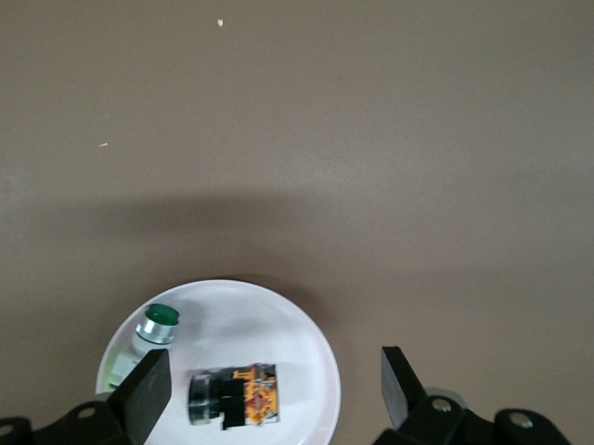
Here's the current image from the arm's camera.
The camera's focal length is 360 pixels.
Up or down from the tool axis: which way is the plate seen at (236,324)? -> Down.
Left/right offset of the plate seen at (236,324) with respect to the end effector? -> 3.8 centimetres left.
